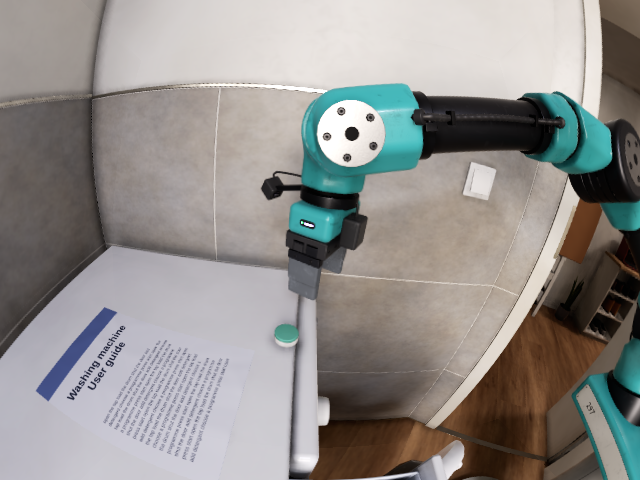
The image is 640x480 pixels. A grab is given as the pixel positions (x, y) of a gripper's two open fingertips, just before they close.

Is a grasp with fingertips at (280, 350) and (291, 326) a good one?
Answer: Yes

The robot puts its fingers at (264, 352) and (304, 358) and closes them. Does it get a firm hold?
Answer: No

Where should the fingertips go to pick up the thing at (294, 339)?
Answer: [[267, 336], [305, 339]]

